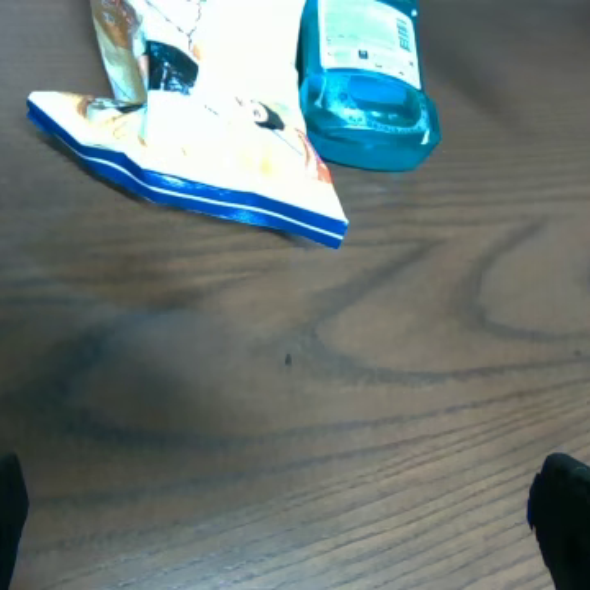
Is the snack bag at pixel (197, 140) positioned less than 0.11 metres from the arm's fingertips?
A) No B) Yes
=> A
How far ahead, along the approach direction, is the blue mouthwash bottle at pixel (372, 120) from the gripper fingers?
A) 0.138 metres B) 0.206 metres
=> B
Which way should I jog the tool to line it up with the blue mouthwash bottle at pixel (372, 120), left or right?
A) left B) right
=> B
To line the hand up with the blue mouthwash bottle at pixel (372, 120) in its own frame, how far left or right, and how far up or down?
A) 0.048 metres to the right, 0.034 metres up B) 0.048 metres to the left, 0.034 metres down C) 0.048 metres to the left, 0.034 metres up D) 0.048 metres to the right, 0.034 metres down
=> A
